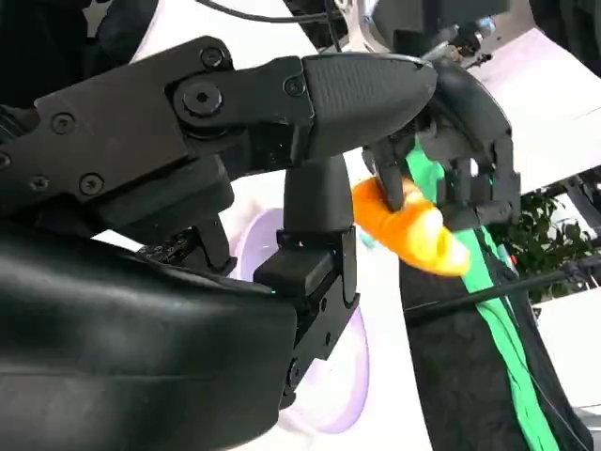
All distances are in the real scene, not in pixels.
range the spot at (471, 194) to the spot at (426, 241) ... 3.7 cm
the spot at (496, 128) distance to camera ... 18.5 cm
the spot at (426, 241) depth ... 19.9 cm
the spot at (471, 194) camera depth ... 20.3 cm
